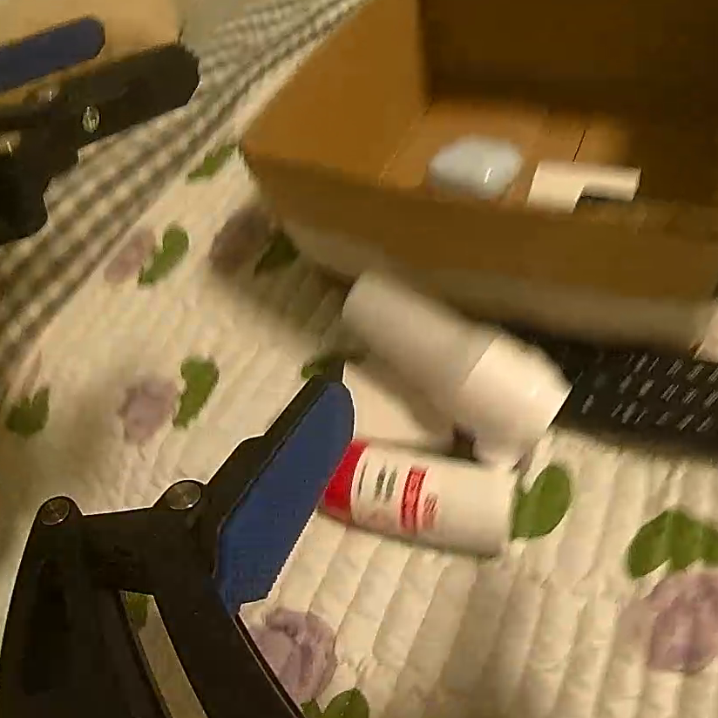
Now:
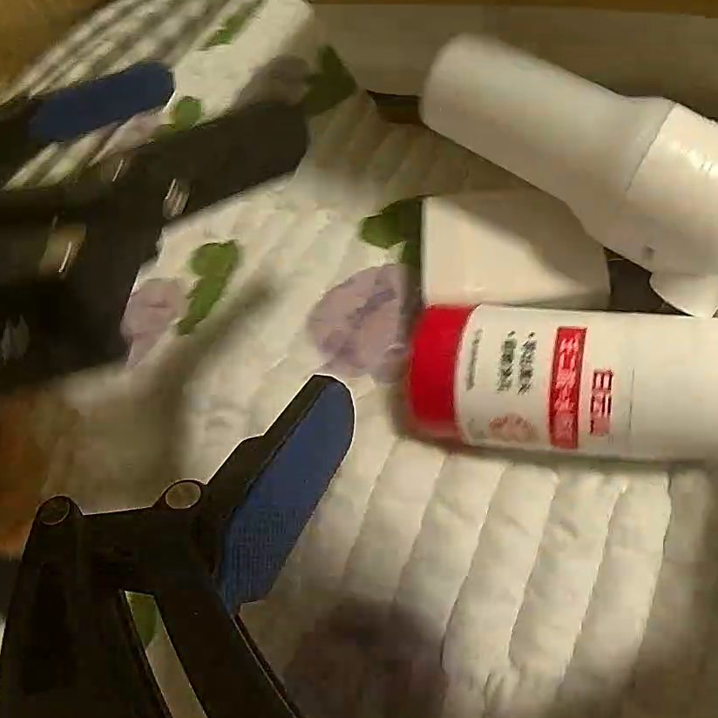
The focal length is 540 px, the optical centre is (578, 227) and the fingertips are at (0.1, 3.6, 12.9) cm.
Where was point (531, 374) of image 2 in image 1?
[392, 490]
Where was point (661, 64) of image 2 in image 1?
[507, 299]
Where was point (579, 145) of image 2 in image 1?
[433, 355]
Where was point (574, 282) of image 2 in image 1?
[431, 434]
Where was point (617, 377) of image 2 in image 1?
[440, 500]
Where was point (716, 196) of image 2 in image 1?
[513, 399]
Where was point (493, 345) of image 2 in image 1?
[374, 469]
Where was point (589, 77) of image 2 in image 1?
[455, 304]
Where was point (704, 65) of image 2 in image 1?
[535, 304]
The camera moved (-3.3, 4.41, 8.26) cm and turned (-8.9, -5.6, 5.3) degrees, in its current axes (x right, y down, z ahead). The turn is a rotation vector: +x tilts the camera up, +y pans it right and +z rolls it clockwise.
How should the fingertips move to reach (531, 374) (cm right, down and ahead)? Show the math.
In image 1: (392, 490)
Lens distortion: too large to triangulate
Depth by eye ≈ 11.5 cm
Right of the camera = (x - centre x) * depth / focal length = (531 - 578) * 11.5 / 540 = -1.0 cm
Down from the camera = (y - centre y) * depth / focal length = (374 - 227) * 11.5 / 540 = 3.1 cm
Offset = (right, down, depth) - fingertips = (-1.0, 3.1, 11.5) - (0.1, 3.6, 12.9) = (-1.1, -0.5, -1.4) cm
Would closing now pinch that exact spot? yes
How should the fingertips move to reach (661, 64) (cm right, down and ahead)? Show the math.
In image 1: (507, 299)
Lens distortion: small
Corrected for the turn = (507, 299) rotated by (8.9, 5.6, -5.3) degrees = (564, 218)
Disparity in y = 218 - 64 = 154 px
Pixels from centre = 218 - 227 = -9 px
Depth = (focal length * move down - pixels from centre * move ahead) / disparity = (540 * 4.41 - (-9) * 8.26) / 154 = (2381.4 - (-74.34)) / 154 = 2455.74 / 154 = 15.9 cm
Right of the camera ≈ 2.5 cm
Down from the camera ≈ -5.0 cm
Offset = (right, down, depth) - fingertips = (2.5, -5.0, 15.9) - (0.1, 3.6, 12.9) = (2.4, -8.6, 3.0) cm
Would closing now pinch that exact spot? no
